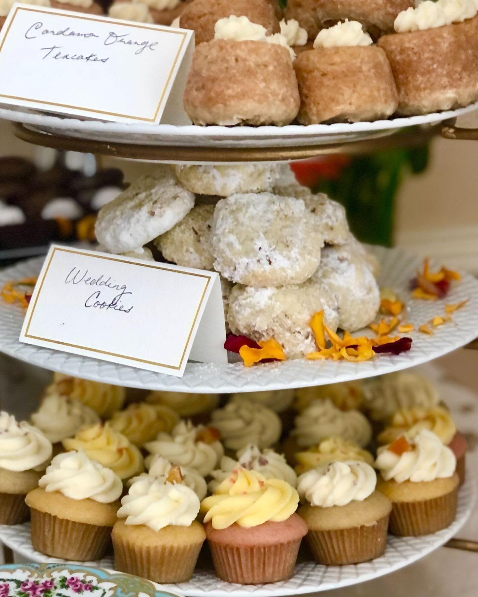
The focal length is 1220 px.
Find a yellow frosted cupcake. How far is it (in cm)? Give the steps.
Pixel: (253, 528)
Endpoints: (245, 469), (260, 582)
Size in pixels = √((260 − 245)² + (582 − 469)²) = 114 px
Physical size ≈ 5.5 cm
Distance = focal length × physical size / size in pixels = 1220 × 5.5 / 114 = 58.9 cm
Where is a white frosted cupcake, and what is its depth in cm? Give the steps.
Pixel: (158, 531)
Endpoints: (157, 581), (158, 480)
Size in pixels = √((158 − 157)² + (581 − 480)²) = 101 px
Physical size ≈ 4.9 cm
Distance = focal length × physical size / size in pixels = 1220 × 4.9 / 101 = 59.2 cm
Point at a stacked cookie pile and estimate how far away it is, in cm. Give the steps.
Pixel: (251, 247)
Endpoints: (122, 193), (378, 302)
Size in pixels = √((378 − 122)² + (302 − 193)²) = 278 px
Physical size ≈ 13.7 cm
Distance = focal length × physical size / size in pixels = 1220 × 13.7 / 278 = 60.1 cm
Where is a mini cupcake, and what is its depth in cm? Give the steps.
Pixel: (241, 77)
Endpoints: (188, 75), (296, 80)
Size in pixels = √((296 − 188)² + (80 − 75)²) = 108 px
Physical size ≈ 4.8 cm
Distance = focal length × physical size / size in pixels = 1220 × 4.8 / 108 = 54.2 cm
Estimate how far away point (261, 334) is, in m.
0.586
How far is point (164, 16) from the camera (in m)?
0.715
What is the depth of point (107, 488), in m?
0.608
